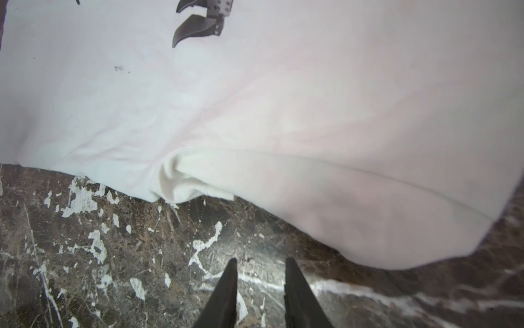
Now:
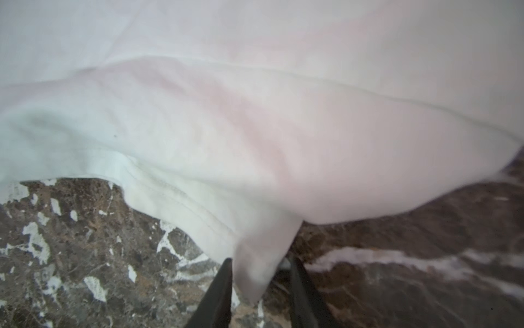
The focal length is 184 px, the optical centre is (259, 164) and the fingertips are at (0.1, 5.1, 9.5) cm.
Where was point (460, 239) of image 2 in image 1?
[413, 284]
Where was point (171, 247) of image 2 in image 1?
[199, 263]
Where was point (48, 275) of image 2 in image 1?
[103, 273]
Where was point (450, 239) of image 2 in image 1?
[406, 282]
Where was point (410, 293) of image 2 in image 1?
[376, 322]
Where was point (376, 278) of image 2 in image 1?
[352, 307]
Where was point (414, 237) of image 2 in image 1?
[380, 278]
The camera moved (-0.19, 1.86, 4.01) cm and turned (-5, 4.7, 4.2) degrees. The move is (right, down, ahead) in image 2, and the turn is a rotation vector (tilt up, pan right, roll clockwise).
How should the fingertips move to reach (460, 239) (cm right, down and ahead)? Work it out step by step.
In image 1: (413, 284)
Lens distortion: small
Without the rotation = (413, 284) rotated by (5, -4.7, -4.2) degrees = (389, 246)
Disparity in x = 389 - 460 = -71 px
Pixels from centre = 389 - 259 = 130 px
Depth = (focal length * move right - pixels from centre * move ahead) / disparity = (184 * (-0.19) - 130 * 4.01) / (-71) = (-34.96 - 521.3) / (-71) = -556.26 / (-71) = 7.8 cm
Right of the camera ≈ 8.6 cm
Down from the camera ≈ 3.0 cm
From the fingertips = (right, down, depth) - fingertips = (8.6, 3.0, 7.8) - (0.1, 5.1, 9.5) = (8.5, -2.1, -1.7) cm
Between the fingers? no
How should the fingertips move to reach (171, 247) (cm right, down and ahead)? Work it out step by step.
In image 1: (199, 263)
Lens distortion: small
Without the rotation = (199, 263) rotated by (5, -4.7, -4.2) degrees = (192, 250)
Disparity in x = 192 - 171 = 21 px
Pixels from centre = 192 - 259 = -67 px
Depth = (focal length * move right - pixels from centre * move ahead) / disparity = (184 * (-0.19) - (-67) * 4.01) / 21 = (-34.96 - (-268.67)) / 21 = 233.71 / 21 = 11.1 cm
Right of the camera ≈ -5.3 cm
Down from the camera ≈ 4.7 cm
From the fingertips = (right, down, depth) - fingertips = (-5.3, 4.7, 11.1) - (0.1, 5.1, 9.5) = (-5.4, -0.4, 1.6) cm
Between the fingers? no
